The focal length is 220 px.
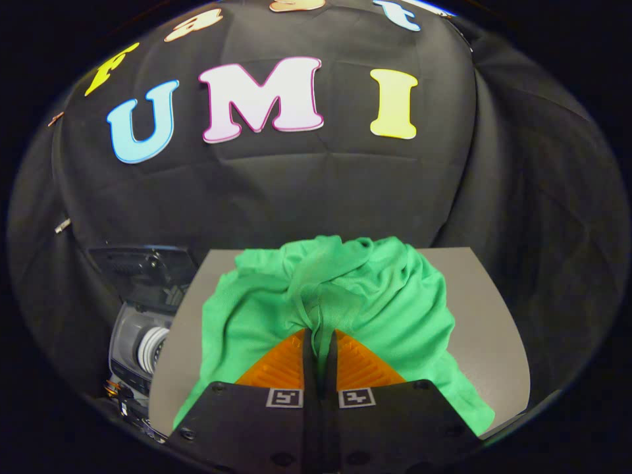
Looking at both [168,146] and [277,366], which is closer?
[277,366]

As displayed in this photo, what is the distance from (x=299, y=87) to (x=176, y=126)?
0.385 m

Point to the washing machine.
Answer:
[142,329]

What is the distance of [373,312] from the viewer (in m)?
0.151

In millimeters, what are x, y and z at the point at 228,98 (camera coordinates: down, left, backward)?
(-453, 249, -448)

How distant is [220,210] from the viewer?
66.9 cm

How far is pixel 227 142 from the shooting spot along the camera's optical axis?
53.8 cm

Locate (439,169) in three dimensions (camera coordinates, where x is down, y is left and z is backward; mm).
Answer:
(-279, -431, -637)

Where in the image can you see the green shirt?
(350, 296)

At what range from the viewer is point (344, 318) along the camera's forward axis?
14.3 cm

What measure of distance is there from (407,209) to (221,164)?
2.141 ft

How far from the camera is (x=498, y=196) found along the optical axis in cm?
51.4

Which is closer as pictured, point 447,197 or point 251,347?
point 251,347

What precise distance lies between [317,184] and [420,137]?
0.386 metres

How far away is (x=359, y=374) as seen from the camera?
0.080 meters

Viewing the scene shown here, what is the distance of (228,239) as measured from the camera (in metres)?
0.741

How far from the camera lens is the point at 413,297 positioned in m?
0.162

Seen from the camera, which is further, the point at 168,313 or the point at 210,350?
the point at 168,313

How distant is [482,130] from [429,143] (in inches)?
8.90
